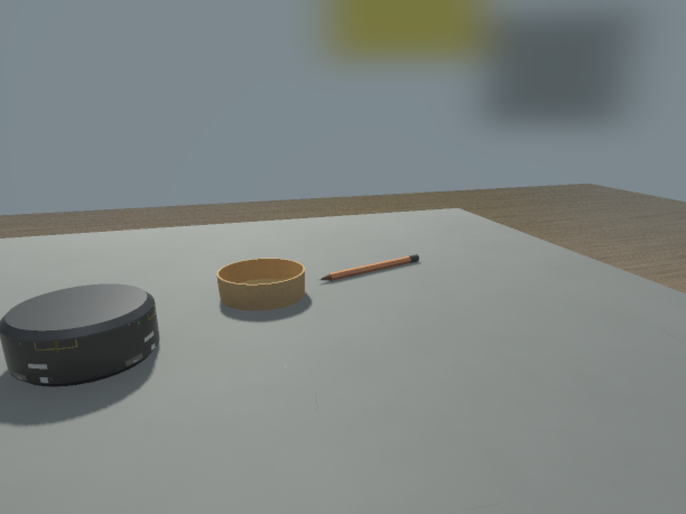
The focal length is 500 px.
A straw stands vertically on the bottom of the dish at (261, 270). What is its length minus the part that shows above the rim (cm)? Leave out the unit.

1.9

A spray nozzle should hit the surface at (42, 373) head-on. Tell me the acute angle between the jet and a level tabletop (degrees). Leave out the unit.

0

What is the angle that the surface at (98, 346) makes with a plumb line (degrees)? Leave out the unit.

0

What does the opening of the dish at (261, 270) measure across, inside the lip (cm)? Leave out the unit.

6.9

